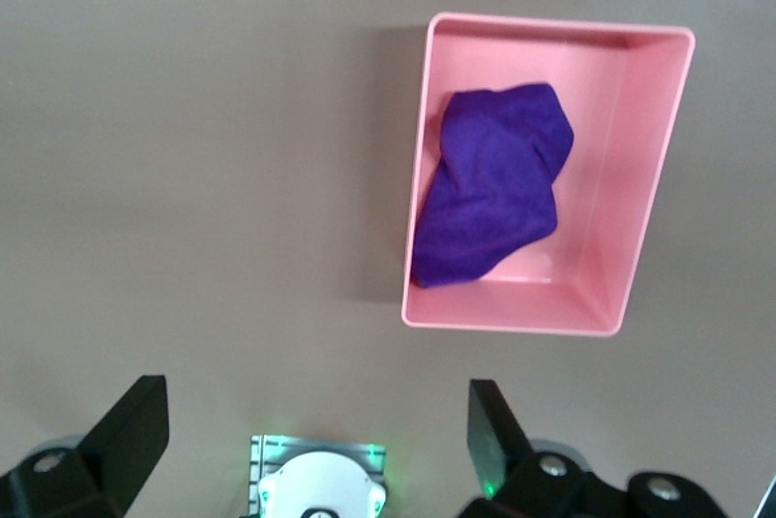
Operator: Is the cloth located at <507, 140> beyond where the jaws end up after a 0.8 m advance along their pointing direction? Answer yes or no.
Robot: no
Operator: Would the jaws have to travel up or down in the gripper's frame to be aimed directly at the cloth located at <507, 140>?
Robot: up
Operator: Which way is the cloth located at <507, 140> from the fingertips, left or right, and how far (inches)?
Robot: right: 7.0 in
